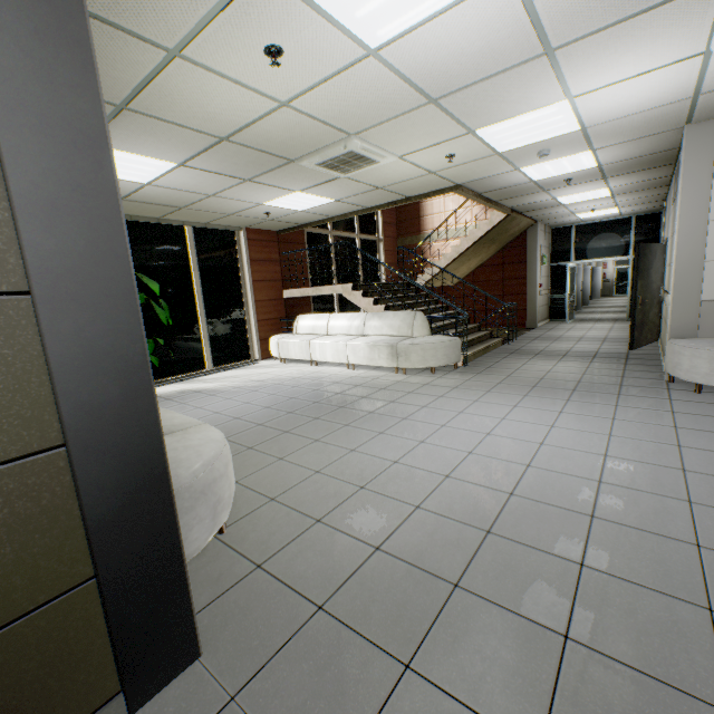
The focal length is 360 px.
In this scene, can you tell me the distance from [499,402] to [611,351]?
416cm

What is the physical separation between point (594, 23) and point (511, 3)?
74 cm

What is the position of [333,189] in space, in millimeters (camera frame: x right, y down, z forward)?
(-406, -2844, 6047)

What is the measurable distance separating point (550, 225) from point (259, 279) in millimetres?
9883

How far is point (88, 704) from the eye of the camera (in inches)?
50.6

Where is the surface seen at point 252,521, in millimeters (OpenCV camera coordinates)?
(-738, 1165, 2527)

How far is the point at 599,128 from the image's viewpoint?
4371 millimetres

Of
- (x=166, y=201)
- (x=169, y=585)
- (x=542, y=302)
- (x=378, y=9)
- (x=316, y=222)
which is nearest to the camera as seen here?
(x=169, y=585)

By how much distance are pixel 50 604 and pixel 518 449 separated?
10.8 ft

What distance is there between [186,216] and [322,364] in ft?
13.5

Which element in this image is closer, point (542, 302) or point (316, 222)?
point (316, 222)

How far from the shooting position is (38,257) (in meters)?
1.09

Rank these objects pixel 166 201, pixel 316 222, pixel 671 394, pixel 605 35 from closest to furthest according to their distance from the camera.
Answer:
pixel 605 35, pixel 671 394, pixel 166 201, pixel 316 222

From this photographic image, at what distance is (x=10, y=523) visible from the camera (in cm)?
110

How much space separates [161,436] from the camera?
1405 mm

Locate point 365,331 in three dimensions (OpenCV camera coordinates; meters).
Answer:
(0.18, -0.54, 7.61)

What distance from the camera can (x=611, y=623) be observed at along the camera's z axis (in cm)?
160

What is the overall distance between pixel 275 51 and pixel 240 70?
379 mm

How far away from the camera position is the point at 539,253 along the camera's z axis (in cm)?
1145

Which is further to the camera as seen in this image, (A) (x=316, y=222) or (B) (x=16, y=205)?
(A) (x=316, y=222)

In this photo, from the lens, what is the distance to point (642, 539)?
209cm

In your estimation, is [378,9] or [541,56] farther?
[541,56]

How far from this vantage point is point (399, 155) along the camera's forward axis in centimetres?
476
